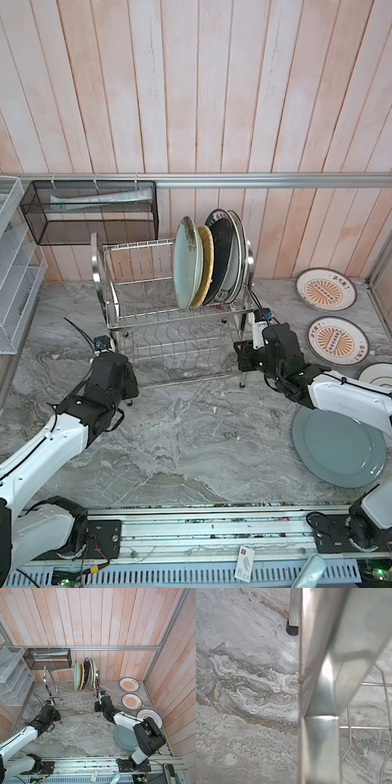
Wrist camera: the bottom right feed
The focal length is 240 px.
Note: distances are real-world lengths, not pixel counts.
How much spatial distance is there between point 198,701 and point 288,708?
0.272 ft

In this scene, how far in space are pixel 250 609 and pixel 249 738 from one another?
0.142 metres

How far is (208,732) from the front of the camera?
220 millimetres

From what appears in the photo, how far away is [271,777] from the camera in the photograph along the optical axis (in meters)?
0.207

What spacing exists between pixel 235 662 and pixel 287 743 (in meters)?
0.095

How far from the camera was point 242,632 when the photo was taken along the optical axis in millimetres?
273

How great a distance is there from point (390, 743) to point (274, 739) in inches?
4.49

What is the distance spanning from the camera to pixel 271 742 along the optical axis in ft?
0.725

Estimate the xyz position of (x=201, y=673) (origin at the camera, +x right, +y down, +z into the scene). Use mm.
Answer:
(-89, -9, 246)

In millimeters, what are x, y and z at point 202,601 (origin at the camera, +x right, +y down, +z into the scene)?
(-99, -84, 287)

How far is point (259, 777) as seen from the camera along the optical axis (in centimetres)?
20.6

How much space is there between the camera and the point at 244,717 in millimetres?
229

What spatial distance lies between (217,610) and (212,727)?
12.7 cm

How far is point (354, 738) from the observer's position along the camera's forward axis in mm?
231

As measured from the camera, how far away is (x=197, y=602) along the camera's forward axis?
0.285 metres

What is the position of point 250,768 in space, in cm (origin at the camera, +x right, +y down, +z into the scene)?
(-3.7, 6.8, 20.9)

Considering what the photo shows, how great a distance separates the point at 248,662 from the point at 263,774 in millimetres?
107

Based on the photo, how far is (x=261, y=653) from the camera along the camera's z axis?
264mm
